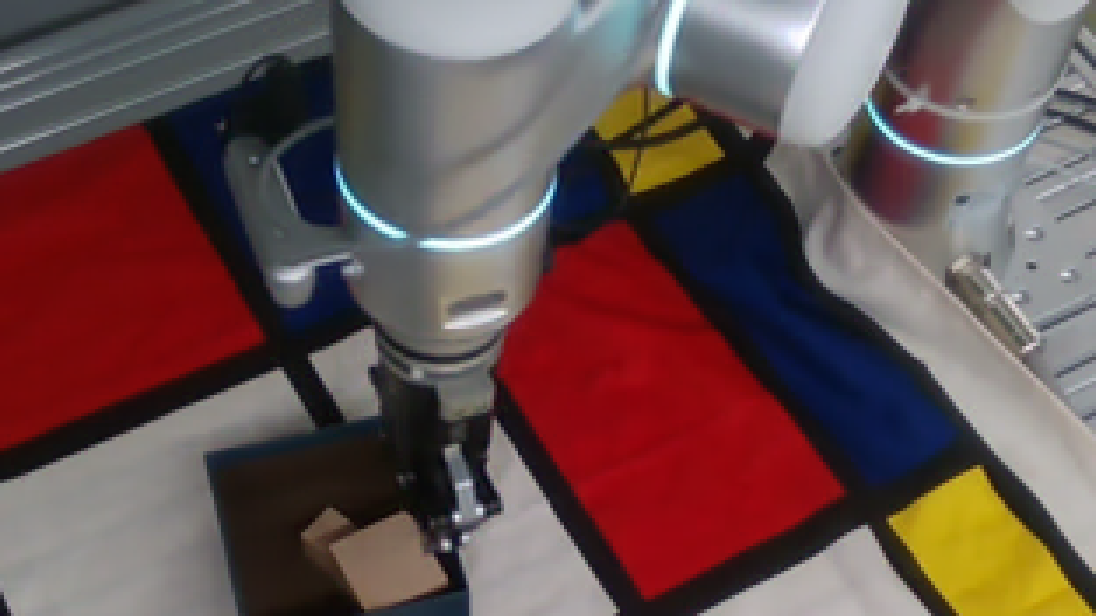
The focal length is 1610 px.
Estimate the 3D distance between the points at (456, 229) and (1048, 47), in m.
0.49
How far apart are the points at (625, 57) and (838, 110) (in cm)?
9.4
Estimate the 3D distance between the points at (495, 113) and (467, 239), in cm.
7.4
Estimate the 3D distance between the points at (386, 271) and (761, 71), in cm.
18.6
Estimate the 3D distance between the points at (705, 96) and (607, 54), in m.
0.06
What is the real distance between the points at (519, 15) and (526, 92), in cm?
4.2
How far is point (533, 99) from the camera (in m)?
0.65
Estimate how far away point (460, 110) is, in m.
0.63
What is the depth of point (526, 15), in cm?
60.3
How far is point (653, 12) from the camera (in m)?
0.68
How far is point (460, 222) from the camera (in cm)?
69.1
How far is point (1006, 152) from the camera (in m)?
1.08
